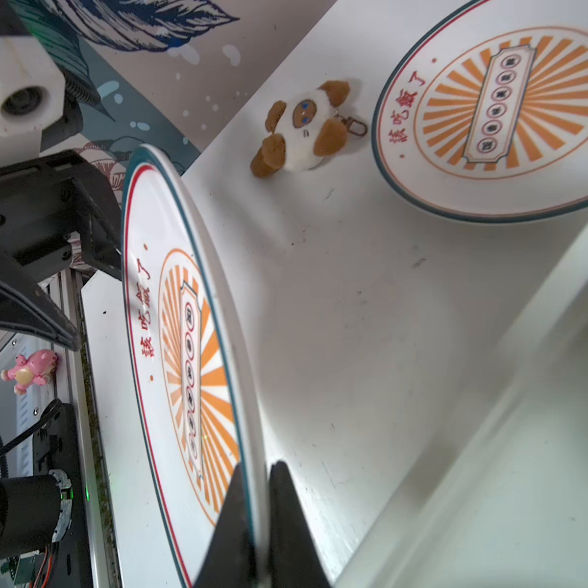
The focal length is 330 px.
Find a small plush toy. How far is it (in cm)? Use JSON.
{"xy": [309, 135], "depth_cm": 27.7}
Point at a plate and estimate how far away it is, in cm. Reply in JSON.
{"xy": [532, 96], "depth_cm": 21.7}
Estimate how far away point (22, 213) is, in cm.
19.0
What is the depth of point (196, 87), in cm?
42.9
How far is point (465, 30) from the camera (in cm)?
25.3
